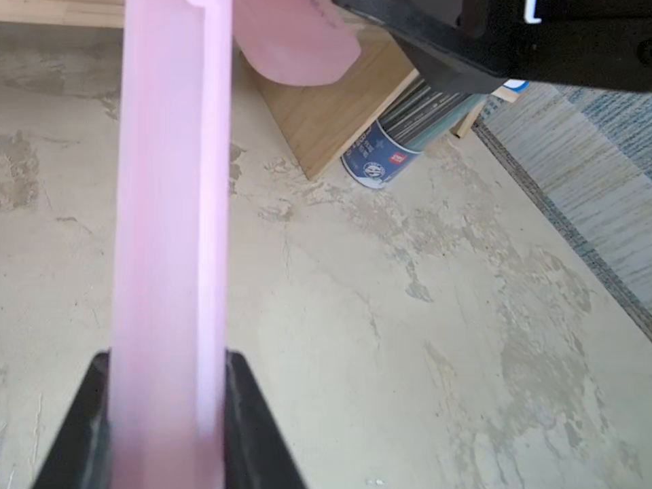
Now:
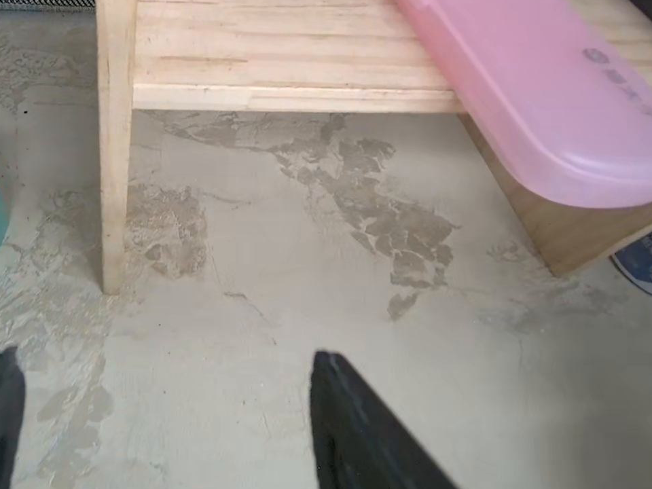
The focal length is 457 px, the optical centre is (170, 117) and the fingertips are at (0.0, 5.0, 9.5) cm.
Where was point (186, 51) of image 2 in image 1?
out of view
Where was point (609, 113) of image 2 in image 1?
[308, 24]
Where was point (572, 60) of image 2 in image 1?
out of view
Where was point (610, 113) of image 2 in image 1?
[309, 24]
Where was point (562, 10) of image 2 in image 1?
out of view
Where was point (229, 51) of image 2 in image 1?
out of view
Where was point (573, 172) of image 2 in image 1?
[282, 61]
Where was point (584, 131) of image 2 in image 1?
[292, 34]
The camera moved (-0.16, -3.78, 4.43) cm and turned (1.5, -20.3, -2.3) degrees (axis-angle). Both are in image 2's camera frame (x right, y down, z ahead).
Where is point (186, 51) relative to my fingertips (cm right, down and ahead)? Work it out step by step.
Same point in image 1: out of view, so can't triangulate
Depth by eye ~ 20.3 cm
Right of the camera ~ 0.7 cm
Down from the camera ~ -2.7 cm
Offset = (right, down, depth) - fingertips = (0.7, -2.7, 20.3) - (0.0, 5.0, 9.5) = (0.7, -7.7, 10.8) cm
Between the fingers? no
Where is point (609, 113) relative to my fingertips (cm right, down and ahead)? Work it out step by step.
Same point in image 1: (308, 24)
Lens distortion: small
Without the rotation = (308, 24) rotated by (-1.5, 20.3, 2.3) degrees = (519, 30)
Disparity in x = 519 - 609 = -90 px
Pixels from centre = 519 - 170 = 349 px
Depth = (focal length * move right - pixels from centre * move ahead) / disparity = (457 * (-0.16) - 349 * 4.43) / (-90) = (-73.12 - 1546.07) / (-90) = -1619.19 / (-90) = 18.0 cm
Right of the camera = (x - centre x) * depth / focal length = (609 - 170) * 18.0 / 457 = 17.3 cm
Down from the camera = (y - centre y) * depth / focal length = (113 - 117) * 18.0 / 457 = -0.2 cm
Offset = (right, down, depth) - fingertips = (17.3, -0.2, 18.0) - (0.0, 5.0, 9.5) = (17.3, -5.2, 8.5) cm
Between the fingers? no
